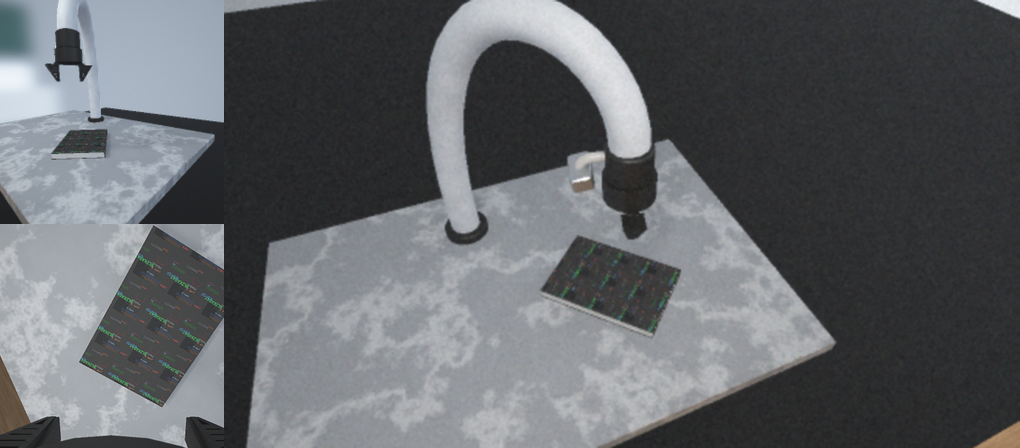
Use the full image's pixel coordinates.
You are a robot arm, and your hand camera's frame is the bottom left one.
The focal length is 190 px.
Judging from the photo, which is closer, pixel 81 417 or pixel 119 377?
pixel 119 377

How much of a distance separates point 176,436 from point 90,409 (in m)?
0.166

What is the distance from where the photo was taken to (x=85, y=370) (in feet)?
1.110

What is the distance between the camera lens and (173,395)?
0.329 m

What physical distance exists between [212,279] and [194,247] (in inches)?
2.21

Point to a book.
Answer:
(161, 317)

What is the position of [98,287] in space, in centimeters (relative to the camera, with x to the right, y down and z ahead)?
(-2.1, -7.6, 30.8)

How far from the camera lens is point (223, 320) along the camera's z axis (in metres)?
0.293

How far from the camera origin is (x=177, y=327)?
28.6 centimetres

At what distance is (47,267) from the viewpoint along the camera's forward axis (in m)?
0.311

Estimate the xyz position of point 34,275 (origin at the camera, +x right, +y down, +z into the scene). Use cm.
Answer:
(-12.0, -9.4, 31.6)

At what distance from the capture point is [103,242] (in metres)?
0.294

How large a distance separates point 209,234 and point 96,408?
13.37 inches

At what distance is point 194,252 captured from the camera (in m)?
0.263

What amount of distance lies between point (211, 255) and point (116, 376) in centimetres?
23.8

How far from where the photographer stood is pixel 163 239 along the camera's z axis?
26.5cm
